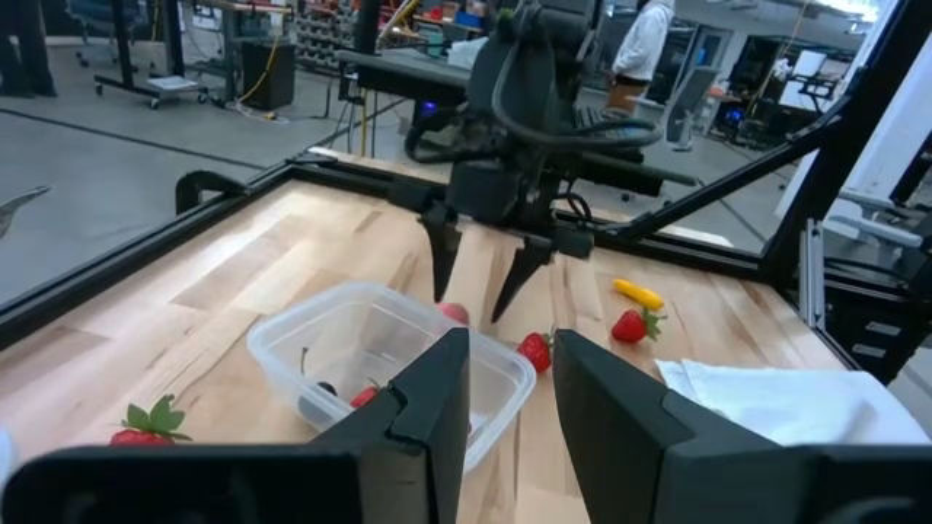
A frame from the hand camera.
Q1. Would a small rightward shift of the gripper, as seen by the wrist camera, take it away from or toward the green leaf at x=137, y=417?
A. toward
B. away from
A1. B.

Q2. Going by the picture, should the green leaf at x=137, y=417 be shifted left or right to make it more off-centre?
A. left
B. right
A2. A.

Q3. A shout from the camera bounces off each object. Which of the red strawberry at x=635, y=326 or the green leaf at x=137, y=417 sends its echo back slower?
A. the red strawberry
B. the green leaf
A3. A.

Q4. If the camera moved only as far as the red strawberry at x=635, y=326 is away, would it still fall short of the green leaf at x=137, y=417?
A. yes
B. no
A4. B.

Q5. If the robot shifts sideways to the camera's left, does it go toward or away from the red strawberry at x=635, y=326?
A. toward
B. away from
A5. B.

